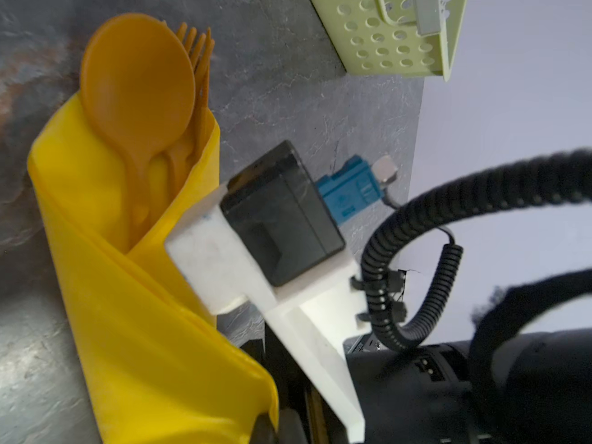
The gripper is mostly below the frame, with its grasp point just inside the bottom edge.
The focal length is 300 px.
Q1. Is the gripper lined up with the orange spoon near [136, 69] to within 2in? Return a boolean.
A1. false

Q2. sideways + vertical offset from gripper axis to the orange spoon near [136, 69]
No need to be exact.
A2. left by 5cm, up by 10cm

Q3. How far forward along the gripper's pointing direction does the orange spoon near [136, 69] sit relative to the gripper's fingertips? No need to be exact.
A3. 7cm

